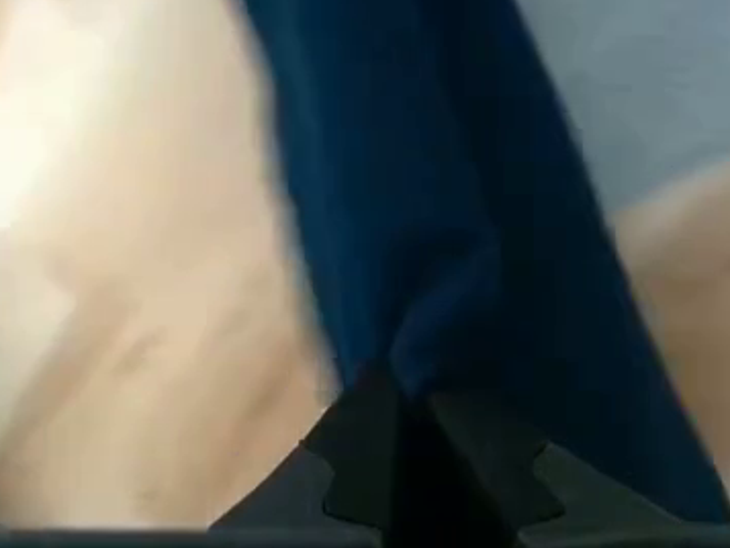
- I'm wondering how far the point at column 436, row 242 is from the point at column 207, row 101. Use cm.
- 12.3 cm
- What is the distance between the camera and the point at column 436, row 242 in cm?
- 10.9 cm
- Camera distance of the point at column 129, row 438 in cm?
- 21.9 cm
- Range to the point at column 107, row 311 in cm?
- 22.3 cm
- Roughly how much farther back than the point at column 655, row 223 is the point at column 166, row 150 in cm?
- 5.7 cm
